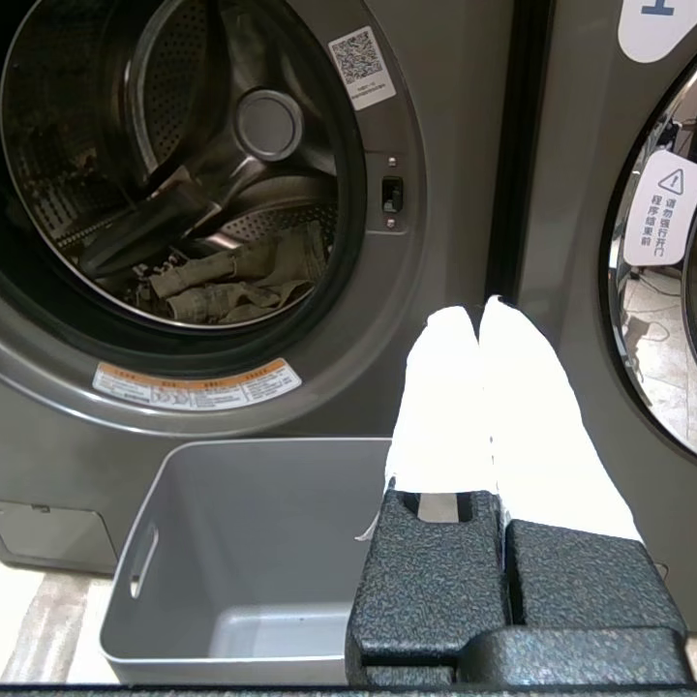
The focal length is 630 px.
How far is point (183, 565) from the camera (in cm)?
71.0
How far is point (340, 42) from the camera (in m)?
0.506
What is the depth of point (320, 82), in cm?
51.8
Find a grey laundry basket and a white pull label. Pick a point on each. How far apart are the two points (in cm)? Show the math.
Grey laundry basket: pixel (239, 569), depth ≈ 81.3 cm
White pull label: pixel (669, 185), depth ≈ 51.8 cm
Difference in the image plane ≈ 61.1 cm
Depth difference = 81.3 - 51.8 = 29.5 cm
Straight-line distance = sqrt(difference in the image plane^2 + depth difference^2) = sqrt(61.1^2 + 29.5^2) = 67.8 cm
